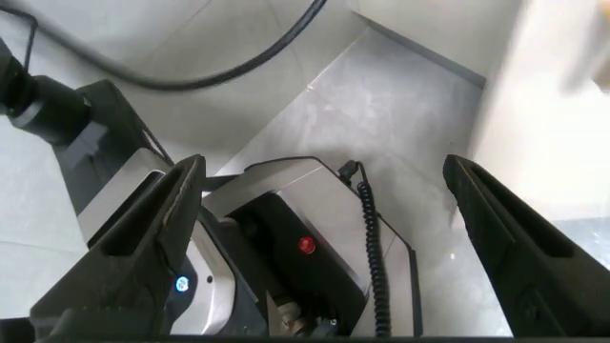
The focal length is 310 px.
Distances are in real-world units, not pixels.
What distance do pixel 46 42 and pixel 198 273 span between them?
0.49 metres

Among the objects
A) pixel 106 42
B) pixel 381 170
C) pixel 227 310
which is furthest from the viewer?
pixel 381 170

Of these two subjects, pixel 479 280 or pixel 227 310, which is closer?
pixel 227 310

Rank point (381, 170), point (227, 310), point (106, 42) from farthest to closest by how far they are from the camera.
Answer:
1. point (381, 170)
2. point (106, 42)
3. point (227, 310)

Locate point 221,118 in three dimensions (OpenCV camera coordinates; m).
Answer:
(-0.226, -0.144, 0.858)

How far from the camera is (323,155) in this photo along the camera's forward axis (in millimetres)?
859

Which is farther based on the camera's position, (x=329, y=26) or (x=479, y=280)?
(x=329, y=26)

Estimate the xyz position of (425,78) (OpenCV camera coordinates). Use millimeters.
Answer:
(321, -243, 818)

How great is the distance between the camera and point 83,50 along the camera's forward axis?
0.57 metres

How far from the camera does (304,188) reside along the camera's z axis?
72.7cm

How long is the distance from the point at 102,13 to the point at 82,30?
0.156 ft

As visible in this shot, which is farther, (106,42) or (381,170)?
(381,170)

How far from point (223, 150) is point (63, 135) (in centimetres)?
44.0

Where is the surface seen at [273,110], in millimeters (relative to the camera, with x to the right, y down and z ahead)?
(-93, -180, 939)

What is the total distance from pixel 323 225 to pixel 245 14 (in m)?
0.50

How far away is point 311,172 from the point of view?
0.73 meters

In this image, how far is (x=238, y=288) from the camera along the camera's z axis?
433 mm

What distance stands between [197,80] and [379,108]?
47.2cm

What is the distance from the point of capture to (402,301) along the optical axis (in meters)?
0.64

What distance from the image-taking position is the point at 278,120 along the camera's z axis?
0.95 m

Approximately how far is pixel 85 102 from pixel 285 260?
0.51m

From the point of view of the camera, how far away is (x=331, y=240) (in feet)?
2.27

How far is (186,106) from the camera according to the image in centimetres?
77.4
